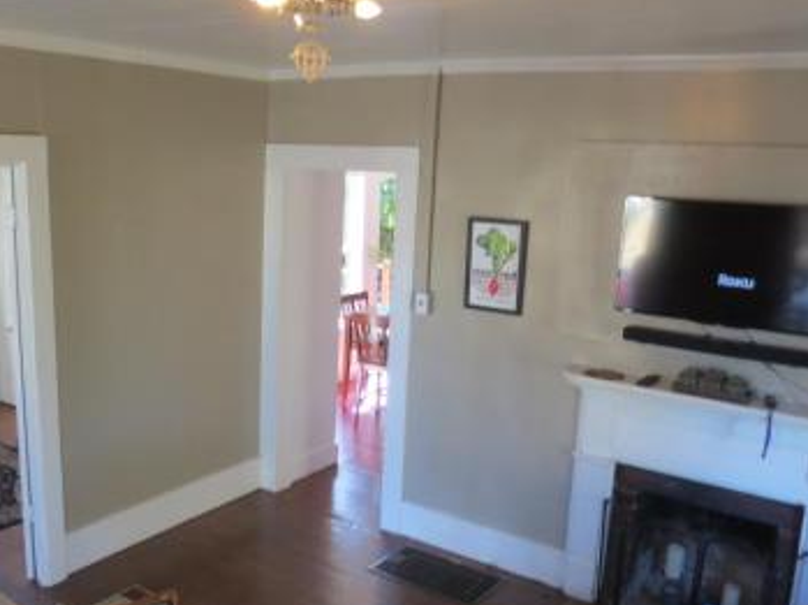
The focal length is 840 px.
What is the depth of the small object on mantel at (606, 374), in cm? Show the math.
Opposite edges: (582, 371), (625, 378)
True size ≈ 19.9 cm
Apparent size = √((625 − 582)² + (378 − 371)²) = 44 px
Depth = focal length × true size ÷ apparent size = 840 × 19.9 ÷ 44 = 379.9 cm
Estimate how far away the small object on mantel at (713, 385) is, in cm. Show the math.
Opposite edges: (675, 377), (755, 392)
True size ≈ 34.1 cm
Apparent size = √((755 − 675)² + (392 − 377)²) = 81 px
Depth = focal length × true size ÷ apparent size = 840 × 34.1 ÷ 81 = 353.6 cm
